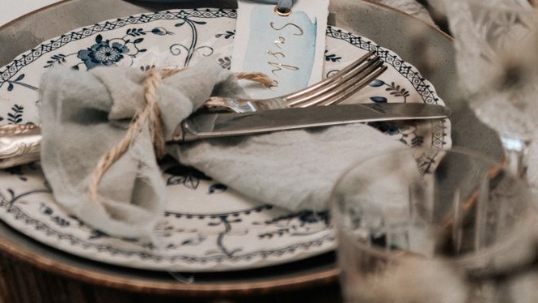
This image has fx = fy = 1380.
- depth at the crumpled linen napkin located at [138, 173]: 24 in
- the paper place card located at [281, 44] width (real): 2 in
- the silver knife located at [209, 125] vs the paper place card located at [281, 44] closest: the silver knife
